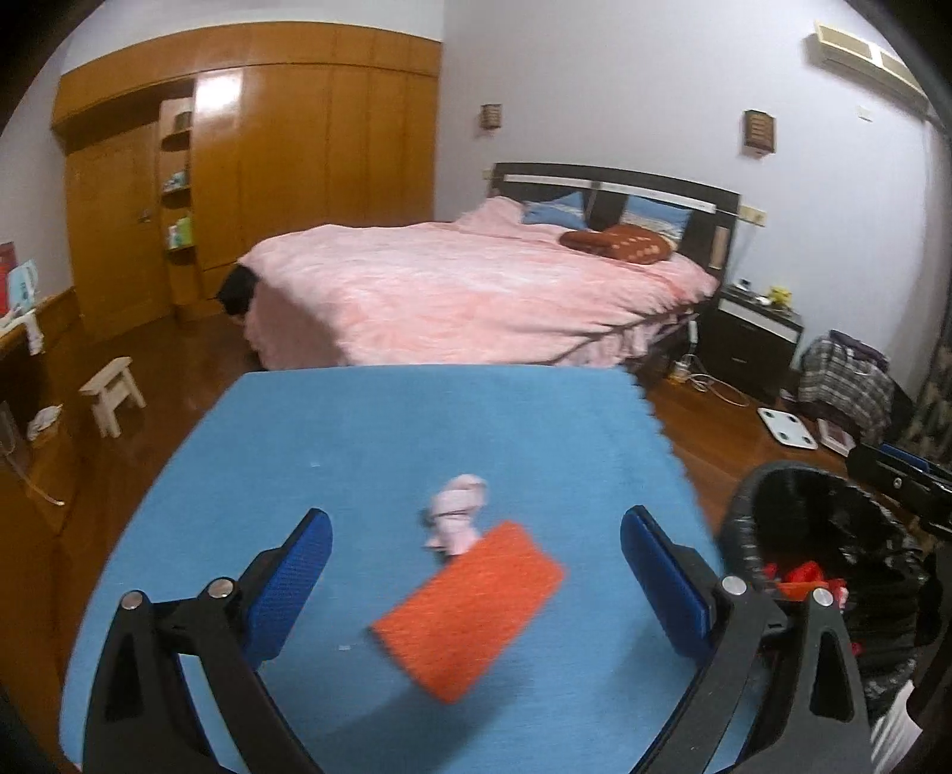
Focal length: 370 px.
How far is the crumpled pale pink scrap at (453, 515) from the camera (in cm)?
28.2
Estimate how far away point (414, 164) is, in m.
2.908
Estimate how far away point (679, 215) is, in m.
1.648
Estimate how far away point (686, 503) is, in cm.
31.0
